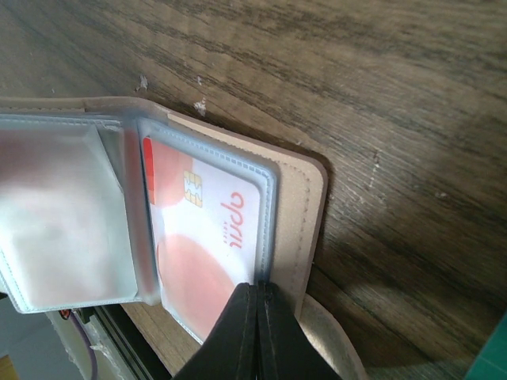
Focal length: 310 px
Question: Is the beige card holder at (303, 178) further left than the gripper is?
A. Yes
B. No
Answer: B.

